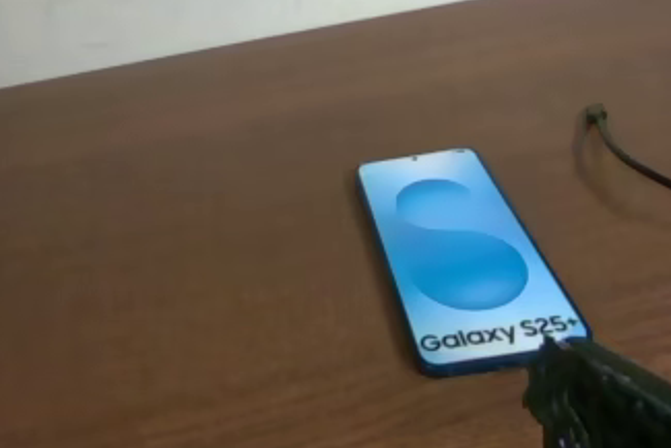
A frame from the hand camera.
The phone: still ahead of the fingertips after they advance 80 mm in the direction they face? Yes
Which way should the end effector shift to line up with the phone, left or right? Right
